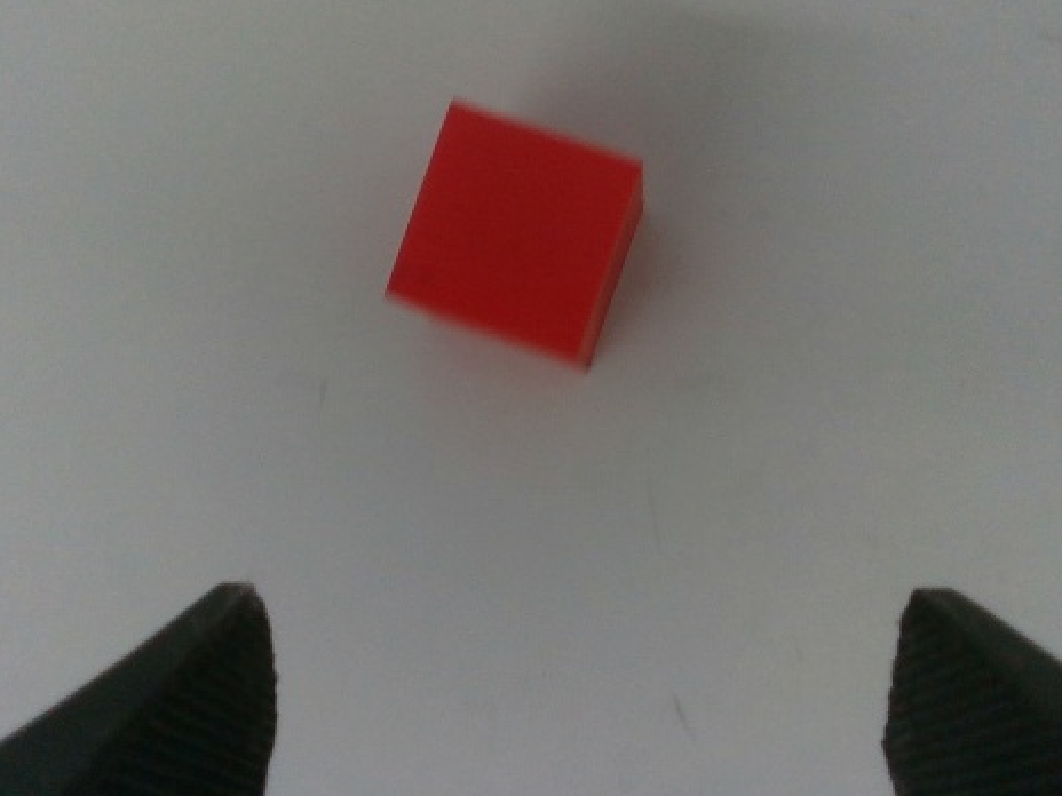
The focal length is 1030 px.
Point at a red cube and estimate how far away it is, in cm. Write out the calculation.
Position in the image: (527, 211)
Edges: (417, 198), (621, 267)
Span in pixels = sqrt((621 - 417)**2 + (267 - 198)**2) = 215 px
Real span ~ 5.3 cm
Depth = focal length * real span / span in pixels = 1030 * 5.3 / 215 = 25.4 cm
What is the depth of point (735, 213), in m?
0.297
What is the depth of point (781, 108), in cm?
29.7
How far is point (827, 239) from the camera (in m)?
0.293
